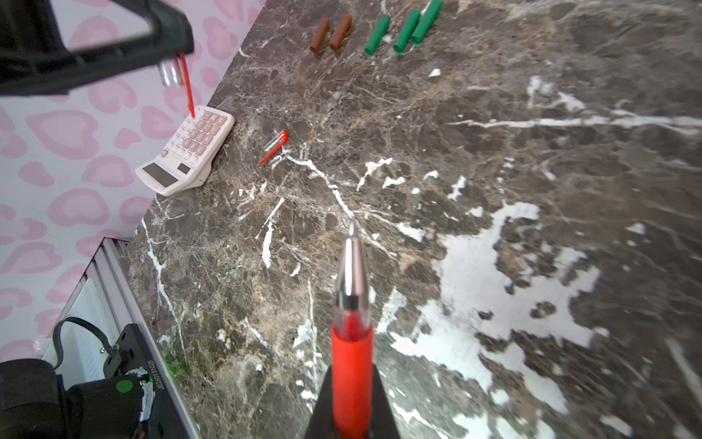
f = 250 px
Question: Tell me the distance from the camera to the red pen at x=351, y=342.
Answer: 5.8 centimeters

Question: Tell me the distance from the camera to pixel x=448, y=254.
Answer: 19.2 centimeters

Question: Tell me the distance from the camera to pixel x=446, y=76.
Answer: 23.5 centimeters

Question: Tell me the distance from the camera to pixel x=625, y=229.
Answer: 15.1 centimeters

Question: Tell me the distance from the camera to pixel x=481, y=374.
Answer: 16.4 centimeters

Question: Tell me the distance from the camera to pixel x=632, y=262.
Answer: 14.6 centimeters

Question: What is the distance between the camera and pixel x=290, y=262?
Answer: 25.9 centimeters

